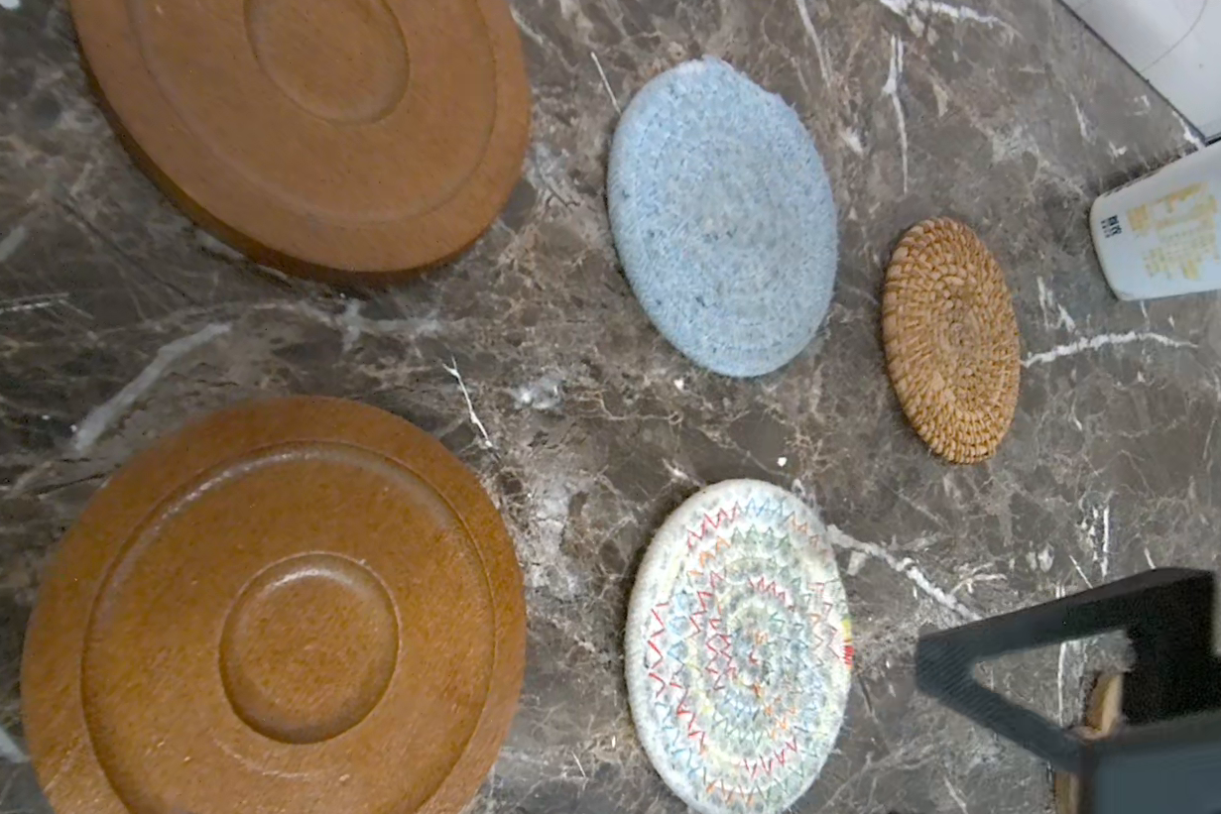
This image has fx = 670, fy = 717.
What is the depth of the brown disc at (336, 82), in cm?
16.4
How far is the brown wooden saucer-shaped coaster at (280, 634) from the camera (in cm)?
14.8
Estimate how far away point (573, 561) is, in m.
0.202
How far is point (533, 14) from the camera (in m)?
0.208
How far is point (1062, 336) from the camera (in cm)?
37.3
